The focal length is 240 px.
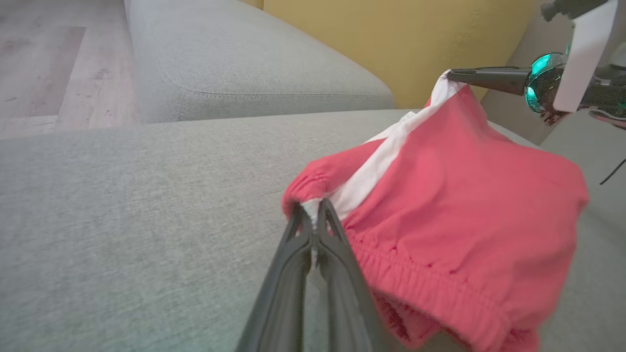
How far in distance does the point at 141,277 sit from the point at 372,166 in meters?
0.14

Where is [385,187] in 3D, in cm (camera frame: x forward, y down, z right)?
(14.2, 0.1, 4.2)

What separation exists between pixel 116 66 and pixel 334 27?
104.9 cm

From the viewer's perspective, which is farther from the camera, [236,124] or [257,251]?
[236,124]

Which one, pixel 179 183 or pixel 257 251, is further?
pixel 179 183

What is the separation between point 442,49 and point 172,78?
60.4 cm

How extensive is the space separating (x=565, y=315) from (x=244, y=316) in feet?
0.67

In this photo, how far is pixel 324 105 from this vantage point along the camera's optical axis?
509 millimetres

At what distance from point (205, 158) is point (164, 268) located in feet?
0.31

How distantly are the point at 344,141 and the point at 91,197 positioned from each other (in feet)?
0.69

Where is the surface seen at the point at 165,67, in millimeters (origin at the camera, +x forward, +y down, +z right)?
(409, -209, -259)

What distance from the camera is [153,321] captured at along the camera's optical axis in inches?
3.79

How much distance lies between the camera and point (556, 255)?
0.12 meters

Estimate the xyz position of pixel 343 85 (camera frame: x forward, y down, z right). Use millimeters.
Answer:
(537, -228, 67)

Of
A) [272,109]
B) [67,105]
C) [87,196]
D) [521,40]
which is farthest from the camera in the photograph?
[67,105]

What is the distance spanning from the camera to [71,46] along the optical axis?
116.7 cm

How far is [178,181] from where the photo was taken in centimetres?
15.9

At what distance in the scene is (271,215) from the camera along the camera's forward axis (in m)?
0.15

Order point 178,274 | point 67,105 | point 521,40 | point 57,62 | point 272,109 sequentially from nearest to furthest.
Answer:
point 178,274
point 272,109
point 521,40
point 67,105
point 57,62

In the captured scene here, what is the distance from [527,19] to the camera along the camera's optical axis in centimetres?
60.8

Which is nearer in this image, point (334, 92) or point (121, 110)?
point (334, 92)

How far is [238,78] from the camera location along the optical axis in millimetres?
419

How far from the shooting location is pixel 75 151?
0.16 metres
